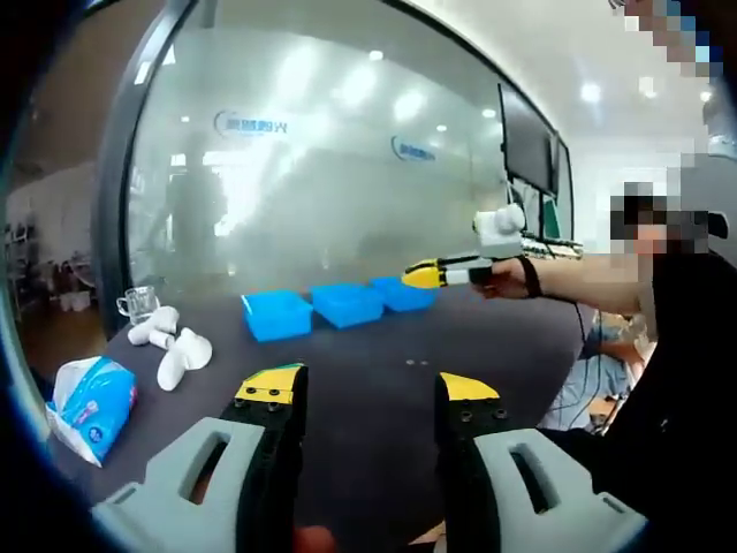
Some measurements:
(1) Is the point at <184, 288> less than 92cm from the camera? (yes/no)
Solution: yes
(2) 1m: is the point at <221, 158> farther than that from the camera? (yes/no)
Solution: no
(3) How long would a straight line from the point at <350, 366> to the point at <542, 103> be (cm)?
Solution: approx. 285.5cm
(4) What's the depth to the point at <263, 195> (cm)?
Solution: approx. 64.7cm
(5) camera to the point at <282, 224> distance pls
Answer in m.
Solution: approx. 0.694m
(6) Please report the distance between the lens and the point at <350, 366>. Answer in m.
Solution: approx. 0.358m
